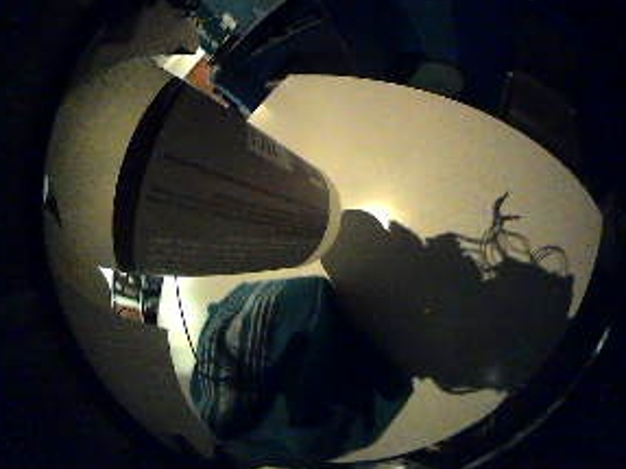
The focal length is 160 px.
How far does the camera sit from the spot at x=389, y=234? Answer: The depth is 6.1 inches.
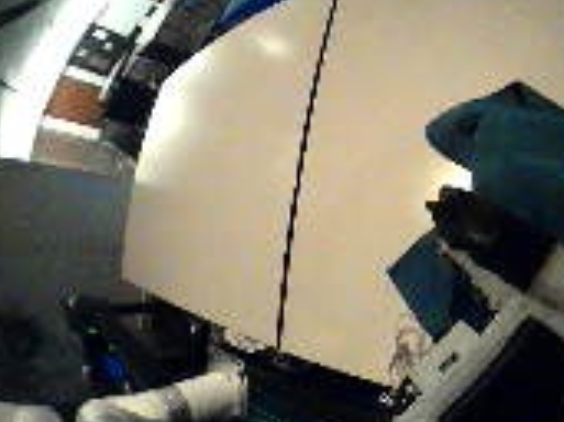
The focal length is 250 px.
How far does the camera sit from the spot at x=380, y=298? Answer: The depth is 10.6 inches.
